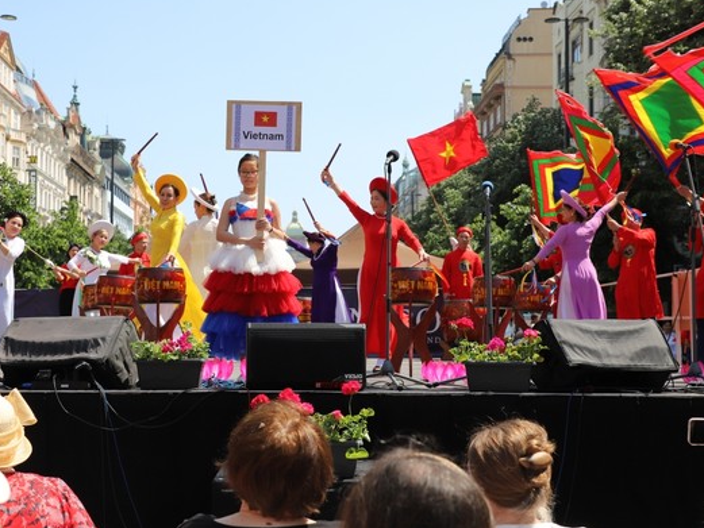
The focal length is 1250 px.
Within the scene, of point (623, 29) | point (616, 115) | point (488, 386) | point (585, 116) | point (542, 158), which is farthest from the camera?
point (616, 115)

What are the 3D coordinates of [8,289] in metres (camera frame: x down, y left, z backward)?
(0.32, 4.20, -15.11)

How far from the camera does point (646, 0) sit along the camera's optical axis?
26.6 metres

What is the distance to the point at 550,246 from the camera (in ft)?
40.3

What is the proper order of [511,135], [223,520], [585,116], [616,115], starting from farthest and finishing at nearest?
[511,135], [616,115], [585,116], [223,520]

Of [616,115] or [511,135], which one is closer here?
[616,115]

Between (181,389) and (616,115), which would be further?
(616,115)

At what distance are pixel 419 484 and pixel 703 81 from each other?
10.2 m

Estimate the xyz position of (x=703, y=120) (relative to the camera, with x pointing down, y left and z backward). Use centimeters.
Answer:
(-132, -323, -1161)

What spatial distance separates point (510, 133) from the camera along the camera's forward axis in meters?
51.4

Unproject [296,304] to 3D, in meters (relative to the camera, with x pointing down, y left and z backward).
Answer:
(0.38, 0.52, -11.65)

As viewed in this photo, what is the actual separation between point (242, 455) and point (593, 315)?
32.1ft

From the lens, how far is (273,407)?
11.6 ft

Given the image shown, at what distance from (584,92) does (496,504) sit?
200 ft

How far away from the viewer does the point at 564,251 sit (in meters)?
12.8

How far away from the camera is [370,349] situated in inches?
502

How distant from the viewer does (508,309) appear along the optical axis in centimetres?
1543

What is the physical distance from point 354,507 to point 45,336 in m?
5.68

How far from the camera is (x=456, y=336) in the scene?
44.7ft

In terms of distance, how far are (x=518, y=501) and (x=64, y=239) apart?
4317 centimetres

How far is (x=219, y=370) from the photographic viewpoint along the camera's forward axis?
806 cm

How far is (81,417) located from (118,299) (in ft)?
17.7

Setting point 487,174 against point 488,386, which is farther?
point 487,174
